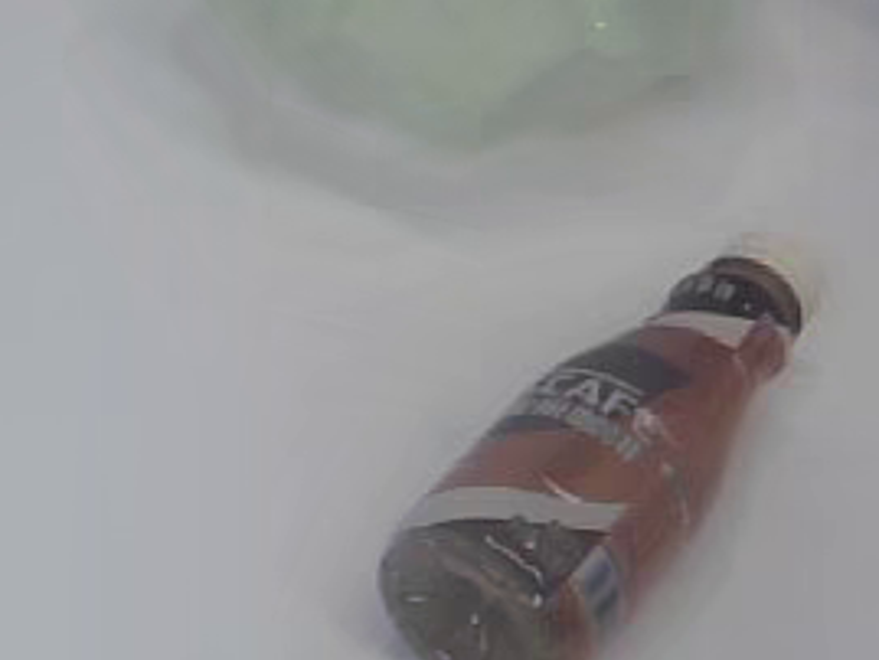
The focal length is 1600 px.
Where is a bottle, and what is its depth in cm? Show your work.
Location: (527, 553)
Opposite edges: (532, 389), (692, 524)
Size in the image = sqrt((692 - 532)**2 + (524 - 389)**2) = 209 px
True size ~ 5.2 cm
Depth = focal length * true size / size in the image = 1600 * 5.2 / 209 = 39.8 cm
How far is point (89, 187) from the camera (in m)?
0.534
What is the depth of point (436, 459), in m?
0.462
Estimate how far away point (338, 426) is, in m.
0.468
